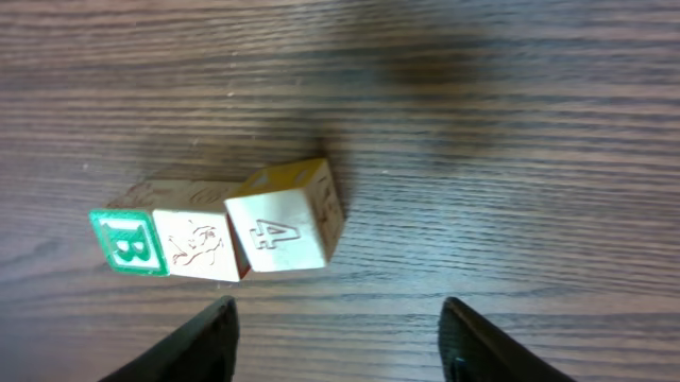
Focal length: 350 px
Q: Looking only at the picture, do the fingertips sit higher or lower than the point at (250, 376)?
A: Higher.
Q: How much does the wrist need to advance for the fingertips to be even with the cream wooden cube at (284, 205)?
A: 27 mm.
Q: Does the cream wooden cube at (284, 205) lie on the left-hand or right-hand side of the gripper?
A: Left.
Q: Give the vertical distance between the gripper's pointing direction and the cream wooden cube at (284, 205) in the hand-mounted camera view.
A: Up: 20 mm.
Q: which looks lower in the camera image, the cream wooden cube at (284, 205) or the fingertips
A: The fingertips.
